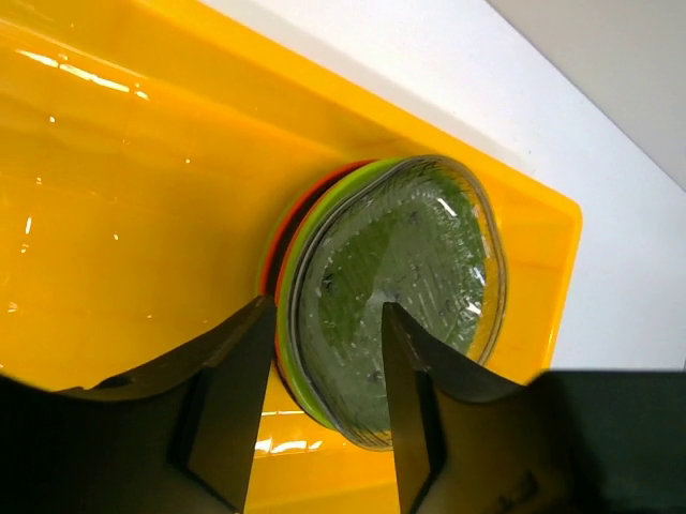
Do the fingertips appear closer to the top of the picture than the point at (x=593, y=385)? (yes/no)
yes
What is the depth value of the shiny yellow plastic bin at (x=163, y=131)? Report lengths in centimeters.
19.0 cm
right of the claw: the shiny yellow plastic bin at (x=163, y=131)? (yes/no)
no
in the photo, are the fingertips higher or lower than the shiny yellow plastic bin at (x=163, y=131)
lower
